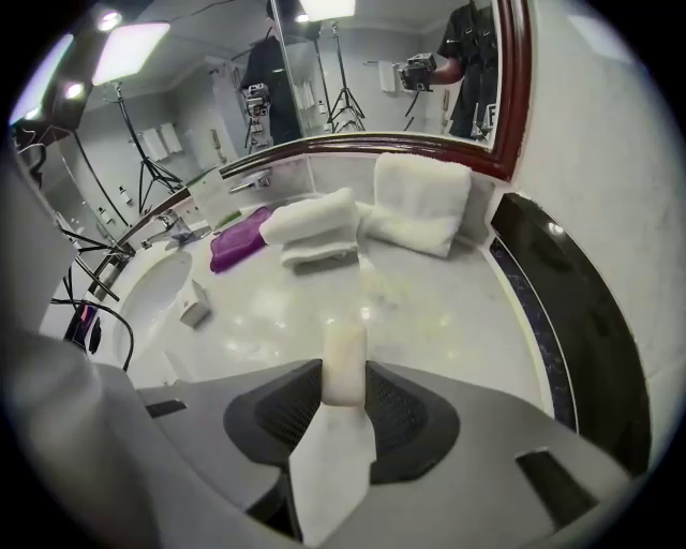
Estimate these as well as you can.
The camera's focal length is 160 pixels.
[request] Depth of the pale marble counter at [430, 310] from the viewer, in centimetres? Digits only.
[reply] 15.4
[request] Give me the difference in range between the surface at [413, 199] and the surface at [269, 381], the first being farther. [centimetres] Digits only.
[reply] 11.3
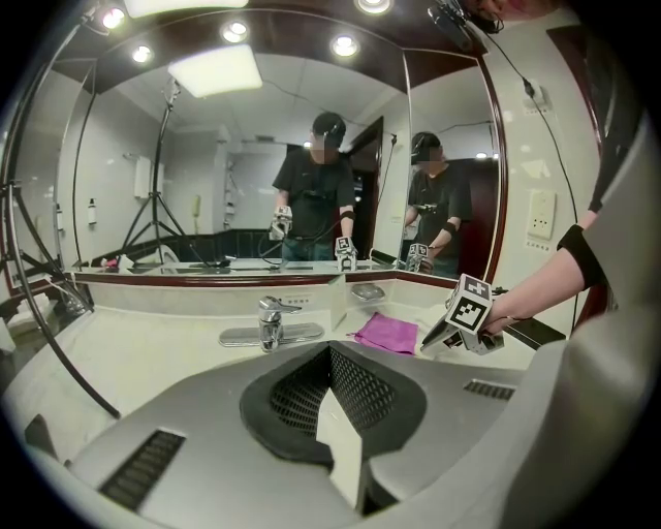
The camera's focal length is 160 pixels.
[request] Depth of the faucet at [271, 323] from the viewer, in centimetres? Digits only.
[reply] 32.0
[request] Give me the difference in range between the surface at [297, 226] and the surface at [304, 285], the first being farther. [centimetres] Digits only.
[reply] 53.1
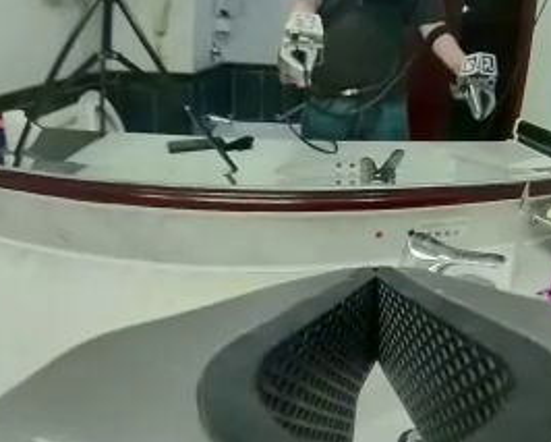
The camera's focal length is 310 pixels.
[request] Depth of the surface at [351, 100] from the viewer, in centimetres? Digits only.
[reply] 93.1
